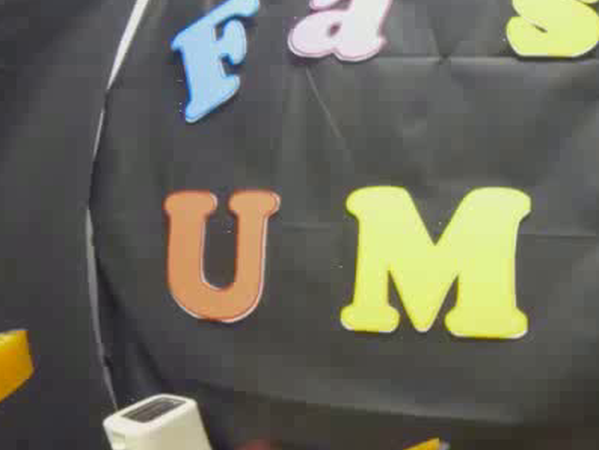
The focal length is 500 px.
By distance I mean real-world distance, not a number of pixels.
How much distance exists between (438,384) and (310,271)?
33.0 centimetres

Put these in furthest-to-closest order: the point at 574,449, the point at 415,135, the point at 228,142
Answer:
the point at 228,142 > the point at 415,135 > the point at 574,449

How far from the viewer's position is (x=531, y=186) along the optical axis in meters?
0.75

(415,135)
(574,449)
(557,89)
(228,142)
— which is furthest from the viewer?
(228,142)

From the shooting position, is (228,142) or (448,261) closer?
(448,261)

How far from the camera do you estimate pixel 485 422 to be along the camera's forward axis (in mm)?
732

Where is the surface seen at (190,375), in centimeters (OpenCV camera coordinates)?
(-27.7, 35.3, 103.7)

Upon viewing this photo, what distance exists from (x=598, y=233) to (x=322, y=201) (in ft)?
1.66

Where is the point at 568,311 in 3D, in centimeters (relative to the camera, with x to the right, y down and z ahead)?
(42.6, 16.2, 68.1)

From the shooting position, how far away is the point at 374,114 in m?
0.92

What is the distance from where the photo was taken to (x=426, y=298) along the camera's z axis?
817mm

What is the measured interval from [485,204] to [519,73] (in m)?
0.29

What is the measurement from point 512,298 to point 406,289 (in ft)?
0.62

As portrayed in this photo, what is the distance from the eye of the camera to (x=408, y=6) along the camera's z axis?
3.030 feet

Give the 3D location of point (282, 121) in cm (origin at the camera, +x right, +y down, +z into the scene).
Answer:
(-4.7, -23.1, 98.1)

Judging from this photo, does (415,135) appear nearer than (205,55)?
Yes

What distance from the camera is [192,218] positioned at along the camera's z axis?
3.490 ft

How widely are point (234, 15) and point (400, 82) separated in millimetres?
511

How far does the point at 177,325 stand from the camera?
106.3 cm

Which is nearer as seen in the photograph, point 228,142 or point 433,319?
point 433,319

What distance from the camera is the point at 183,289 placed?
1.06 m

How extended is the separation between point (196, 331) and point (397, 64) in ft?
2.42

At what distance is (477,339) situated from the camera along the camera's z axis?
759mm
